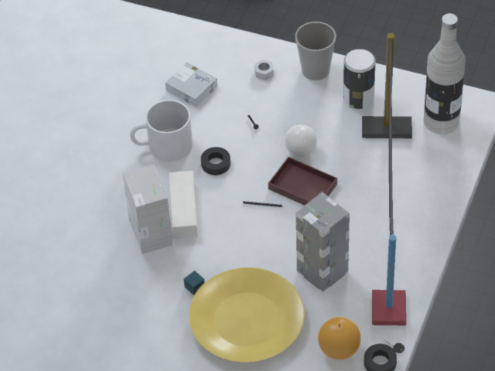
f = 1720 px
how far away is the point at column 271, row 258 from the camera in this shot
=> Roughly 3.41 m.
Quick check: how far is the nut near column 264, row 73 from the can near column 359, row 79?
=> Roughly 0.23 m.
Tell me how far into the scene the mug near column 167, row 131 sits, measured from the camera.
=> Roughly 3.62 m.
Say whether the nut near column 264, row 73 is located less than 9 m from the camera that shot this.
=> Yep.
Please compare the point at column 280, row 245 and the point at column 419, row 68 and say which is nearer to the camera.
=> The point at column 280, row 245.
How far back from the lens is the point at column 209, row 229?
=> Roughly 3.46 m.
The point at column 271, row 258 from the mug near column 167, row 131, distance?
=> Roughly 0.40 m.
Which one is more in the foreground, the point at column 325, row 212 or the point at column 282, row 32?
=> The point at column 325, row 212.
